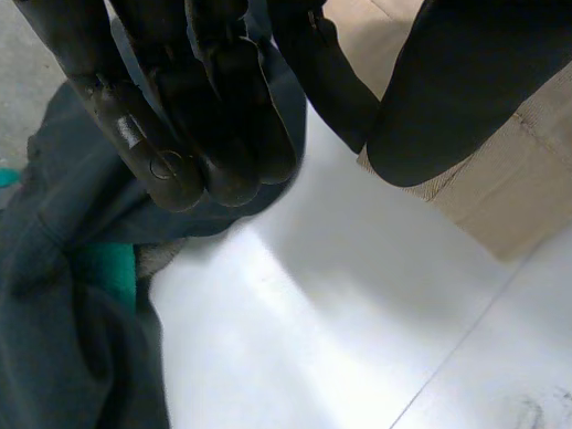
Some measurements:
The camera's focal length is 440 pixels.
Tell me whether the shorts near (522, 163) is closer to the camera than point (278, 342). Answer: Yes.
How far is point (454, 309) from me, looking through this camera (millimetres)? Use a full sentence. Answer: In this image, the depth of point (454, 309) is roughly 153mm.
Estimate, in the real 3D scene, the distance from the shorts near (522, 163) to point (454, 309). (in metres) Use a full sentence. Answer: distance from the shorts near (522, 163) to point (454, 309) is roughly 0.055m
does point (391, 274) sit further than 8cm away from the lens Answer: Yes.
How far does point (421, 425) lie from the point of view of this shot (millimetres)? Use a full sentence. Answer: The depth of point (421, 425) is 147mm.
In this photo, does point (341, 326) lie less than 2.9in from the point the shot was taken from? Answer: No.
